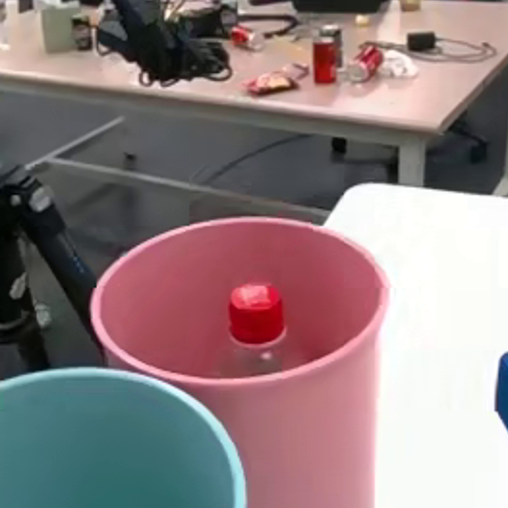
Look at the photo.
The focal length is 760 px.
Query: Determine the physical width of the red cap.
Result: Best guess: 0.030m.
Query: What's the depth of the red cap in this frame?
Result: 0.423m.
